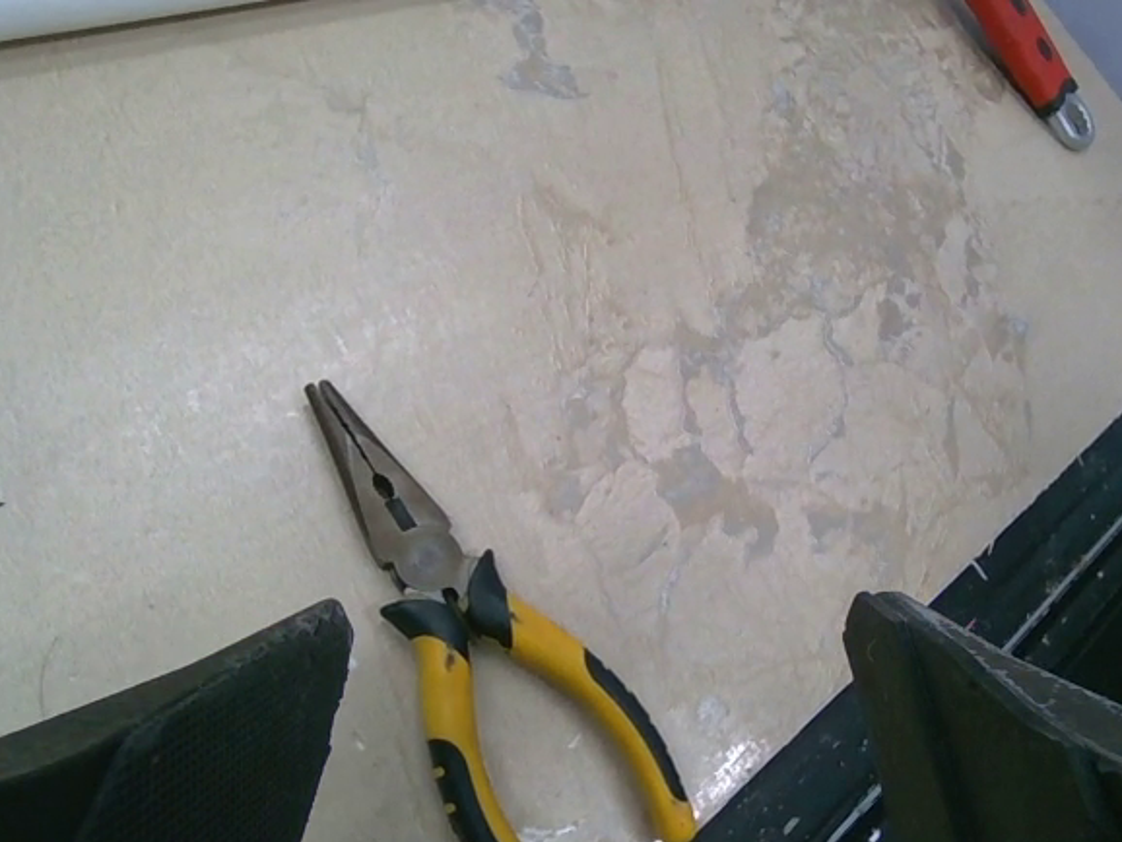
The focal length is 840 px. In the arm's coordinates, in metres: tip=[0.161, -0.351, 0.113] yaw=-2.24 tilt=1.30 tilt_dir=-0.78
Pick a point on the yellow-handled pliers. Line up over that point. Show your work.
Yellow-handled pliers: at (459, 610)
Going straight down, the gripper lands at: (490, 698)
Gap right in the image ~ -0.013 m
Gap up in the image ~ 0.021 m
Image right, in the arm's axes = (cos(yaw), sin(yaw)) = (cos(-2.24), sin(-2.24)) = (-0.620, -0.784)
Image up, in the arm's axes = (-sin(yaw), cos(yaw)) = (0.784, -0.620)
Move = gap right * image right + gap up * image up = -0.013 * (-0.620, -0.784) + 0.021 * (0.784, -0.620) = (0.025, -0.003) m
Target = tip + move = (0.161, -0.351) + (0.025, -0.003) = (0.186, -0.354) m
Length of the move = sqrt(0.025**2 + (-0.003)**2) = 0.025 m
Lined up before moving (within 0.02 m)? 0.025 >= 0.02, so no
